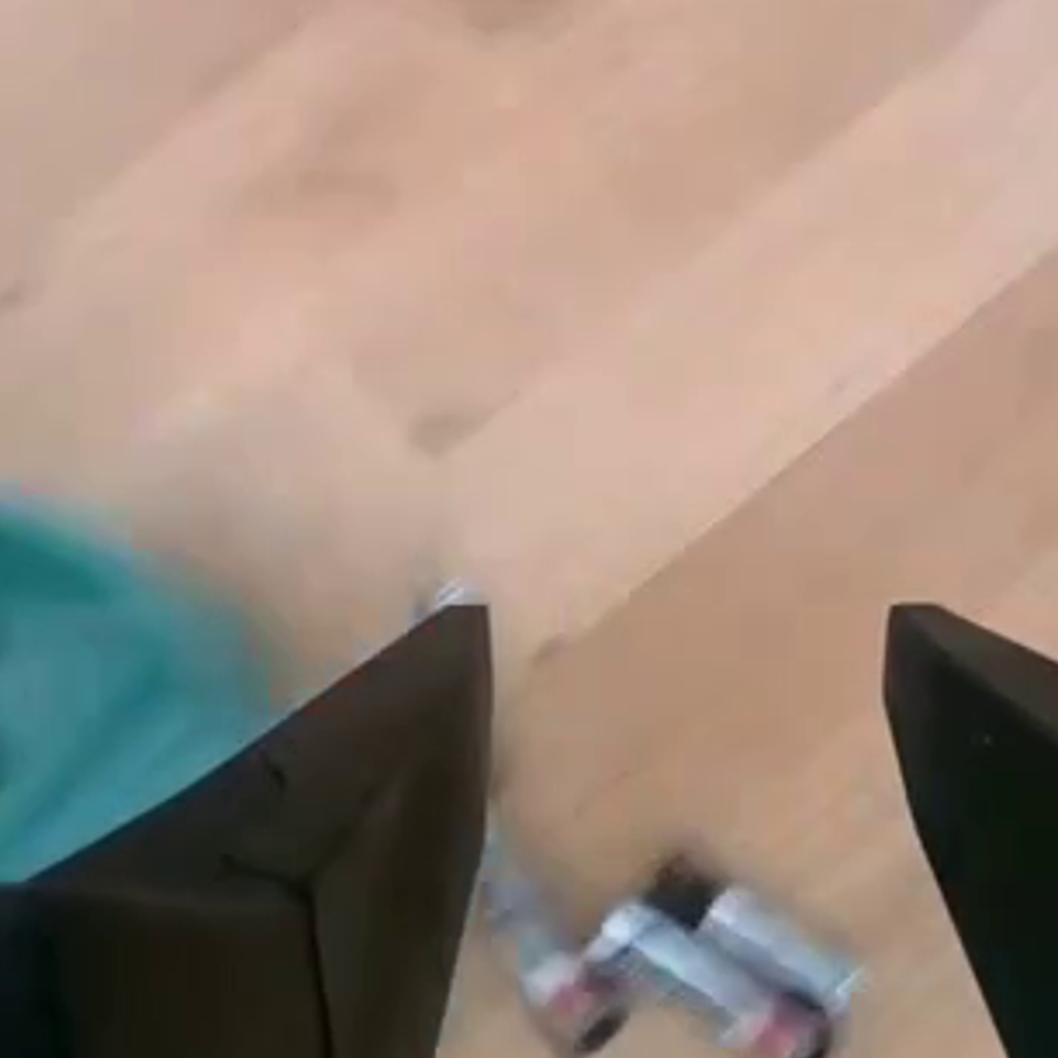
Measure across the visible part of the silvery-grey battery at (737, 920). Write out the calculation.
Physical span ≈ 4.3 cm
Endpoints: (658, 871), (851, 992)
Apparent span = √((851 - 658)² + (992 - 871)²) = 228 px
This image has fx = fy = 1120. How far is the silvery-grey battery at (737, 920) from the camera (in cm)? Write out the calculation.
Distance = focal length × physical span / apparent span = 1120 × 4.3 / 228 = 21.1 cm
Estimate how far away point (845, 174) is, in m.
0.227
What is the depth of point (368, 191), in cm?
23.0
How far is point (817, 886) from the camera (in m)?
0.218
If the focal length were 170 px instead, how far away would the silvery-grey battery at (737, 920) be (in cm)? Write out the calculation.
Distance = focal length × physical span / apparent span = 170 × 4.3 / 228 = 3.2 cm
